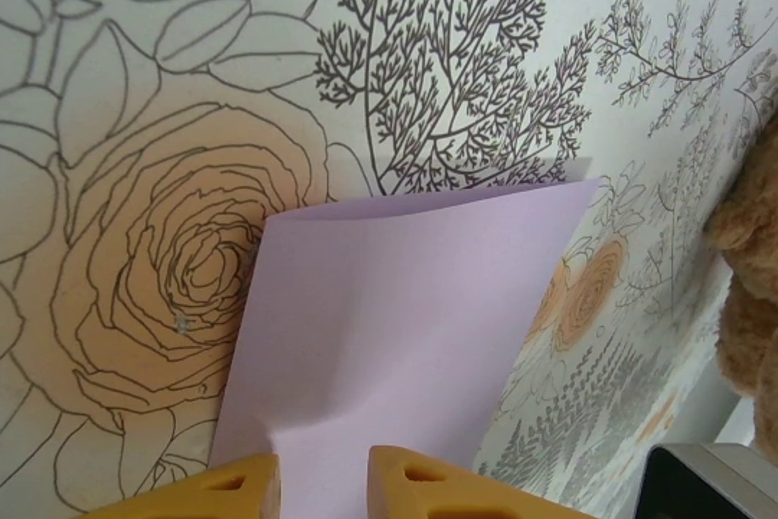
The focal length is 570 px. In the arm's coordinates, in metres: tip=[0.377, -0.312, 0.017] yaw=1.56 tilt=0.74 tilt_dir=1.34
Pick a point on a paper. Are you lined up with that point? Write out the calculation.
Paper: at (392, 306)
Going straight down, the gripper lands at: (298, 455)
Error right in the picture: about 0.021 m
Error up in the picture: about 0.022 m
Picture right, in the arm's axes = (cos(yaw), sin(yaw)) = (cos(1.56), sin(1.56)) = (0.011, 1.000)
Picture up, in the arm's axes = (-sin(yaw), cos(yaw)) = (-1.000, 0.011)
Move = error right * picture right + error up * picture up = 0.021 * (0.011, 1.000) + 0.022 * (-1.000, 0.011) = (-0.022, 0.021) m
New position = tip + move = (0.377, -0.312) + (-0.022, 0.021) = (0.355, -0.291) m
Distance to move = sqrt((-0.022)^2 + 0.021^2) = 0.030 m
Lined up (within 0.02 m)? 0.030 >= 0.02, so no
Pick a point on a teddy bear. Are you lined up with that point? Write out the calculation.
Teddy bear: at (741, 229)
Going straight down, the gripper lands at: (298, 455)
Error right in the picture: about 0.225 m
Error up in the picture: about -0.040 m, ignoring height (the point only appears above the landing spot because of the viewpoint)
Picture right, in the arm's axes = (cos(yaw), sin(yaw)) = (cos(1.56), sin(1.56)) = (0.011, 1.000)
Picture up, in the arm's axes = (-sin(yaw), cos(yaw)) = (-1.000, 0.011)
Move = error right * picture right + error up * picture up = 0.225 * (0.011, 1.000) + (-0.040) * (-1.000, 0.011) = (0.042, 0.225) m
New position = tip + move = (0.377, -0.312) + (0.042, 0.225) = (0.419, -0.087) m
Distance to move = sqrt(0.042^2 + 0.225^2) = 0.229 m
Lined up (within 0.02 m)? 0.229 >= 0.02, so no
